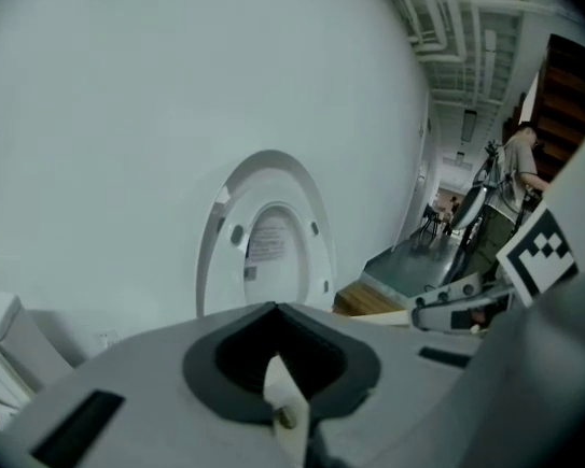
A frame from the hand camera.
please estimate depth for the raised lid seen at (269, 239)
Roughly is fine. 432 millimetres.
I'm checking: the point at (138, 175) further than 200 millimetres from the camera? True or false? True.
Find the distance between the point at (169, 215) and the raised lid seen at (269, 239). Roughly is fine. 257 millimetres.
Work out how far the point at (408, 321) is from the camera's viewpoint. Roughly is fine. 174 millimetres.
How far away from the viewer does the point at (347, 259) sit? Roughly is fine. 1063 millimetres.
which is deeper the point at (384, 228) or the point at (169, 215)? The point at (384, 228).
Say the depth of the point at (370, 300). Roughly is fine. 1168 millimetres.
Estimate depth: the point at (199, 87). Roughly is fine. 240 millimetres.
